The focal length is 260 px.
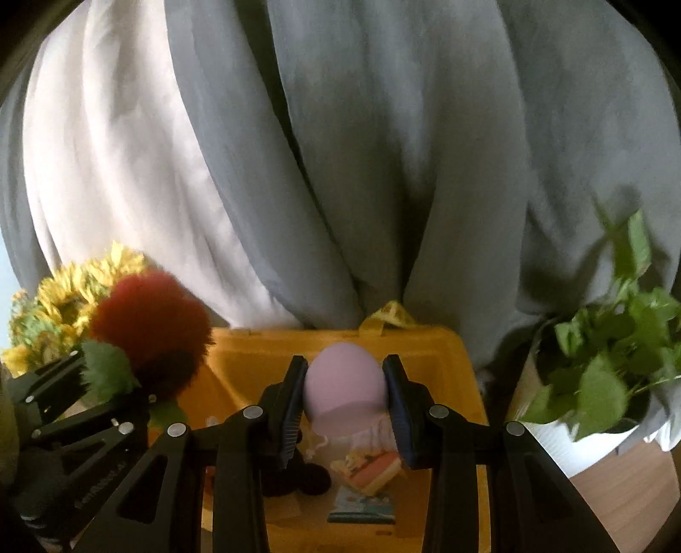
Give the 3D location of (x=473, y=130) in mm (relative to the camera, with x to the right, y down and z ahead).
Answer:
(80, -100, 125)

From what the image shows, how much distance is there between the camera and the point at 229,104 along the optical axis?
15.3cm

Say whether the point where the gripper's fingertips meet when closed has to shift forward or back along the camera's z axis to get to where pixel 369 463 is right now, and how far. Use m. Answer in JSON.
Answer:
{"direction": "forward", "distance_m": 0.057}

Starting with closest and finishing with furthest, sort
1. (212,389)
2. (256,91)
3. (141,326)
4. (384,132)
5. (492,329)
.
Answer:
(141,326)
(256,91)
(384,132)
(492,329)
(212,389)

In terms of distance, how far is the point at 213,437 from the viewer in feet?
0.215

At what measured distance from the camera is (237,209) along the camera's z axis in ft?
0.744

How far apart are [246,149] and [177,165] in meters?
0.150

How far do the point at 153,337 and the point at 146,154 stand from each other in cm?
24.4

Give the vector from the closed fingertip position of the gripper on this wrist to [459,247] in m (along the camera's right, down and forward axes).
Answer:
(0.084, -0.070, 0.050)

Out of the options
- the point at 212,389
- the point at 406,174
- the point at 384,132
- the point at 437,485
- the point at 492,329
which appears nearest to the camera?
the point at 437,485

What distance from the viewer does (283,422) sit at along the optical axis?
7.4 cm

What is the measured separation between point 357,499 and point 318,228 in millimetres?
237

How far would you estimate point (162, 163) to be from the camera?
0.735ft

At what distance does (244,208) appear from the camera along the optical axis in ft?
0.719

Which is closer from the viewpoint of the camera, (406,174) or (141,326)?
(141,326)

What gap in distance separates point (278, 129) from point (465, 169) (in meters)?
0.140

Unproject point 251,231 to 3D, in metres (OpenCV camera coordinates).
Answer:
(-0.090, -0.059, 0.239)

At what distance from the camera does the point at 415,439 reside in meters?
0.066

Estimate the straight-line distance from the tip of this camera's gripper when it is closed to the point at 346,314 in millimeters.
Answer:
148

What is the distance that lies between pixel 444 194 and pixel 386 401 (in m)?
0.135

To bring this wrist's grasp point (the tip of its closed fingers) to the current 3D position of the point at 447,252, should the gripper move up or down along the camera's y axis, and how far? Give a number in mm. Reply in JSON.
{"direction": "up", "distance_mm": 66}

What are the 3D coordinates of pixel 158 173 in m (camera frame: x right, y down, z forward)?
(-0.213, -0.136, 0.222)

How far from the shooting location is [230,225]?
1.020ft

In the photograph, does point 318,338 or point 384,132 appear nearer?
point 384,132

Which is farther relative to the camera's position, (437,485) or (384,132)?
(384,132)

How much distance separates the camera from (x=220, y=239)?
0.989 feet

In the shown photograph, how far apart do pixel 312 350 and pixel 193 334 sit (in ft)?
0.423
